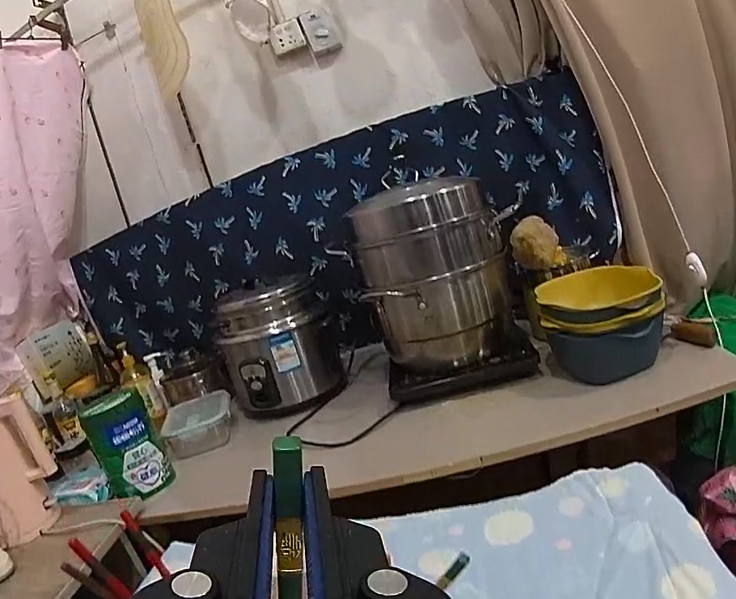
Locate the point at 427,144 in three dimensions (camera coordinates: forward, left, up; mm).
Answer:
(1146, -147, 366)

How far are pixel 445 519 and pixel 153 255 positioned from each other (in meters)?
1.023

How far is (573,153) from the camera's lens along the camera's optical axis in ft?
3.456

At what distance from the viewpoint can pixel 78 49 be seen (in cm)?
121.5

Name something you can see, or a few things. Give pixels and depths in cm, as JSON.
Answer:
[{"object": "counter", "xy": [652, 596], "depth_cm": 35.7}]

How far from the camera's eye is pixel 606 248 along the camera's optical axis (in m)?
1.036

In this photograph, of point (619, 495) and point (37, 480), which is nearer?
point (619, 495)

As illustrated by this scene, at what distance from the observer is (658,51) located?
891mm

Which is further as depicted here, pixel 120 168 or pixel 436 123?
pixel 120 168

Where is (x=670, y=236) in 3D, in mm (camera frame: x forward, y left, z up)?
(1000, -702, 163)

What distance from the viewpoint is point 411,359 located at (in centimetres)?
91.0

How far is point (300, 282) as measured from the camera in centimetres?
102.5

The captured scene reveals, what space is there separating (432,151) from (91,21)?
1093mm

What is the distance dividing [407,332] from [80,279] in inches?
38.55

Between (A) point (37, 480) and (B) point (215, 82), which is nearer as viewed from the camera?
(A) point (37, 480)

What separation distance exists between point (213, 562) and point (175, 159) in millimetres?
1386

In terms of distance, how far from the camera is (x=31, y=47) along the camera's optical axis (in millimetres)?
1046

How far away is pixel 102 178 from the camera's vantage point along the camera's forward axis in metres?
1.309
